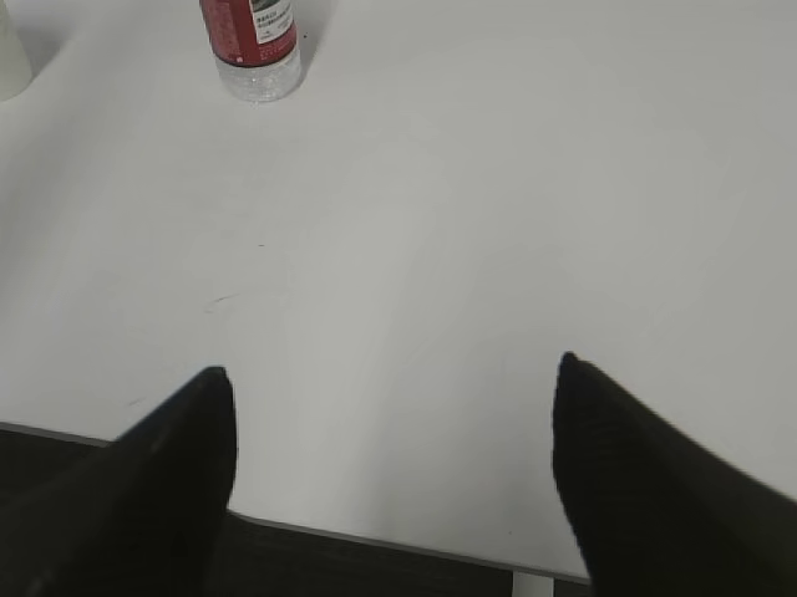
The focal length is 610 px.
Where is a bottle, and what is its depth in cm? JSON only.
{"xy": [255, 44], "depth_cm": 43.4}
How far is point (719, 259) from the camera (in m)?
0.404
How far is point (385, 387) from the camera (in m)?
0.349
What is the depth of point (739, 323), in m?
0.377
